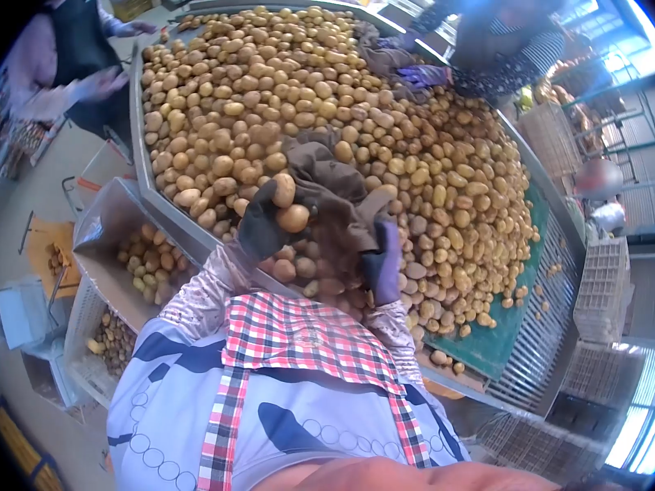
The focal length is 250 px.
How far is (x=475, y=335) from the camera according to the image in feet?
2.262

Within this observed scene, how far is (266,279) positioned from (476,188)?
0.519 m

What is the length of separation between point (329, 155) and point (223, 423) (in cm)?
53.6

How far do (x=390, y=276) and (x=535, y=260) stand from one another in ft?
2.830

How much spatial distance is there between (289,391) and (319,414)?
0.036m

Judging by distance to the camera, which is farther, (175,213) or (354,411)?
(175,213)

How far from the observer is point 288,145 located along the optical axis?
0.537 meters

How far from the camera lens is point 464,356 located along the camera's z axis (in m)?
0.666

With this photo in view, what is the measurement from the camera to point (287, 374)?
212mm

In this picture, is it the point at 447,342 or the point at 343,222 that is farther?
the point at 447,342

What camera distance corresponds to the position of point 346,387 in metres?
0.225

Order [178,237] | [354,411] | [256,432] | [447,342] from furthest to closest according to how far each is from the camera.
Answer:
1. [447,342]
2. [178,237]
3. [354,411]
4. [256,432]

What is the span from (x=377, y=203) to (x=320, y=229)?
0.146 meters

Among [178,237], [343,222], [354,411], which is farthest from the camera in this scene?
[178,237]

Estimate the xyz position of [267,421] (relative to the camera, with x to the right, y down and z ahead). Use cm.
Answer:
(-5.1, 14.4, 16.6)

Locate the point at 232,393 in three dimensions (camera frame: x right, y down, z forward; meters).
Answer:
(-0.082, 0.125, 0.177)

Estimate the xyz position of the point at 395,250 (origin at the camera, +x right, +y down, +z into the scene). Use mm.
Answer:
(118, 8, 425)

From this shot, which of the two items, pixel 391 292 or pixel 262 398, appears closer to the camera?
pixel 262 398

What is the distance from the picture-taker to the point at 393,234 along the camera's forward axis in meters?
0.421

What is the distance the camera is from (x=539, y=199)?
804 millimetres

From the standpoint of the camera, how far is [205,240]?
472mm

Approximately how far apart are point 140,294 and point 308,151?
2.145 feet

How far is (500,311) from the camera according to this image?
0.716 meters
